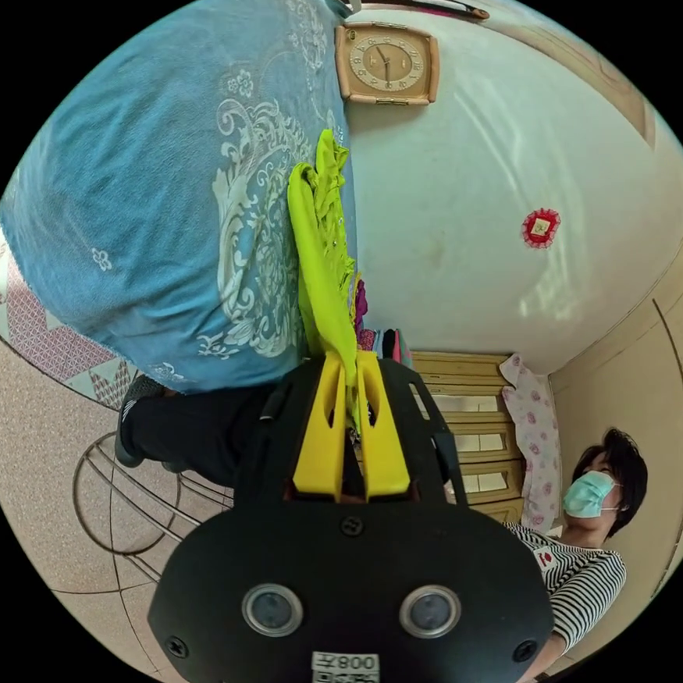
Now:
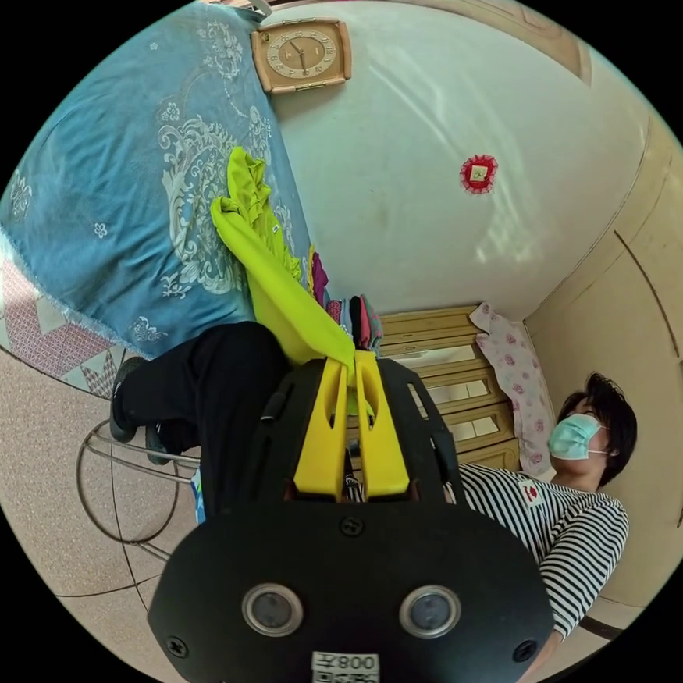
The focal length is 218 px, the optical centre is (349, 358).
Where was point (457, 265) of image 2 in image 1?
[499, 314]
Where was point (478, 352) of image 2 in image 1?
[502, 405]
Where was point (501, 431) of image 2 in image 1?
[509, 488]
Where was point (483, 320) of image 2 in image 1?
[512, 372]
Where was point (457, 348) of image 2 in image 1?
[482, 398]
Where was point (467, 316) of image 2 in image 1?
[497, 366]
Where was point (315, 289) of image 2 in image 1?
[356, 319]
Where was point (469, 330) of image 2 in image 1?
[497, 381]
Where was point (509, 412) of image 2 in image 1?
[521, 471]
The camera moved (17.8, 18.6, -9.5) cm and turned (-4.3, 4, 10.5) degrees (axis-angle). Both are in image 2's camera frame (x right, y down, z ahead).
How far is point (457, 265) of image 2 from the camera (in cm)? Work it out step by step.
In image 1: (499, 314)
Lens distortion: too large to triangulate
Depth by eye ≈ 274.2 cm
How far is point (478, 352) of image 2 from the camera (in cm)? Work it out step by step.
In image 1: (502, 405)
Lens distortion: too large to triangulate
Depth by eye ≈ 331.0 cm
